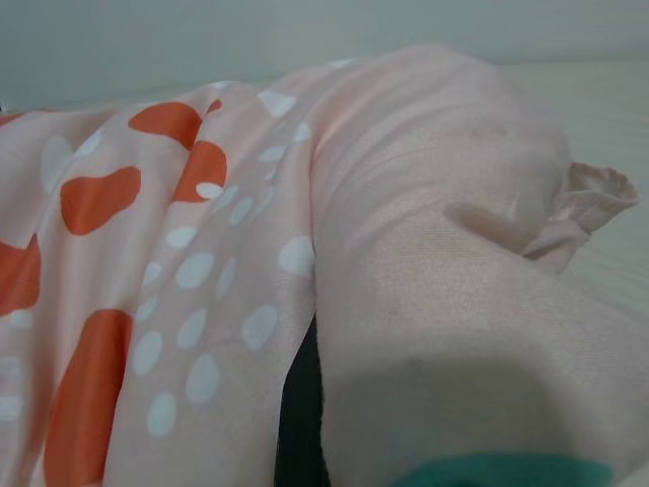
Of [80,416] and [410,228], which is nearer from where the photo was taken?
[410,228]

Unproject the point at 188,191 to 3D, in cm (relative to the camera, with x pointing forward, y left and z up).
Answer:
(14.6, 4.8, 1.7)

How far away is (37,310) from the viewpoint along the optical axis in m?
0.128

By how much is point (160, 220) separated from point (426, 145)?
94 mm

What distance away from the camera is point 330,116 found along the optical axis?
0.144 meters

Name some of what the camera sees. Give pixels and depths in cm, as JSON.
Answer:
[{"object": "fabric", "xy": [406, 305], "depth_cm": 7.2}]

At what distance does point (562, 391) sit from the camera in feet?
0.213

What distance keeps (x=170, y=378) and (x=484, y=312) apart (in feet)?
0.247

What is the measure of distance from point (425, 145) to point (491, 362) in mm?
57

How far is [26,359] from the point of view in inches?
4.76

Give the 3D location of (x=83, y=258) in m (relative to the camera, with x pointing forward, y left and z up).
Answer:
(0.138, 0.081, -0.007)

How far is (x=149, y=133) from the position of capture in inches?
6.63

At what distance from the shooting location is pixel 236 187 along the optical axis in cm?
14.4

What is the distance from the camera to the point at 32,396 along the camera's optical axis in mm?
117

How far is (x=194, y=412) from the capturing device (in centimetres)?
9.3

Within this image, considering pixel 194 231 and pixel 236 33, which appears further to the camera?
pixel 236 33

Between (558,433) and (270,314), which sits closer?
(558,433)
